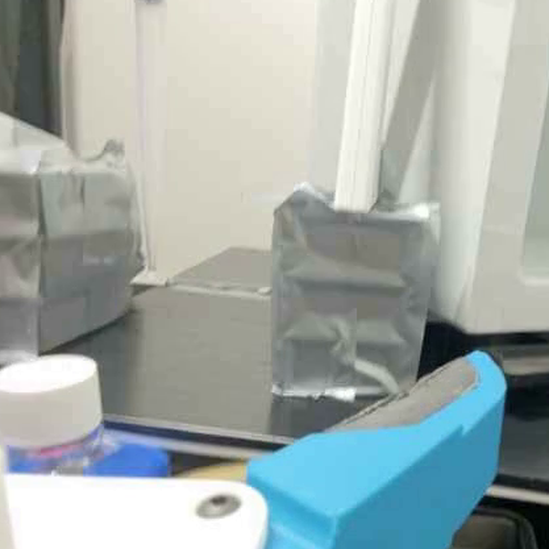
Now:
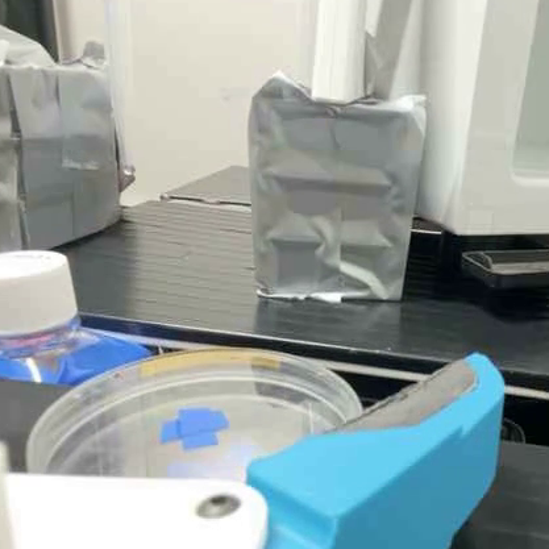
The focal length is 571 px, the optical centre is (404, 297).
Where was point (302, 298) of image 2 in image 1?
[316, 396]
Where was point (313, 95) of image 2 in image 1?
[336, 205]
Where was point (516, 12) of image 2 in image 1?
[522, 132]
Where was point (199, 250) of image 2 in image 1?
[210, 342]
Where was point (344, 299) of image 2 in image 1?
[357, 397]
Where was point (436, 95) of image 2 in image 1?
[446, 201]
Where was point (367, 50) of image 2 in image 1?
[383, 160]
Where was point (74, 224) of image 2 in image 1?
[88, 317]
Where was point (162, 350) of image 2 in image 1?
[178, 455]
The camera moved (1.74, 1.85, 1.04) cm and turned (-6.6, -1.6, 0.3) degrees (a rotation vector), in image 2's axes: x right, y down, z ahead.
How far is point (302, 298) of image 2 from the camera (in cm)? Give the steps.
In image 1: (316, 396)
Lens distortion: small
Corrected for the turn = (316, 396) rotated by (6.6, 1.6, -0.3) degrees = (334, 329)
Shift in x = 334 - 302 = 32 px
Pixels from centre = 334 - 404 = -70 px
Depth = (focal length * move right - pixels from centre * move ahead) / shift = (571 * 1.74 - (-70) * 1.04) / 32 = (993.54 - (-72.8)) / 32 = 1066.34 / 32 = 33.3 cm
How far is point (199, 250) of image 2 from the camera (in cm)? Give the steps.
In image 1: (210, 342)
Lens distortion: small
Corrected for the turn = (210, 342) rotated by (6.6, 1.6, -0.3) degrees = (228, 277)
Shift in x = 228 - 199 = 29 px
Pixels from centre = 228 - 404 = -176 px
Depth = (focal length * move right - pixels from centre * move ahead) / shift = (571 * 1.74 - (-176) * 1.04) / 29 = (993.54 - (-183.04)) / 29 = 1176.58 / 29 = 40.6 cm
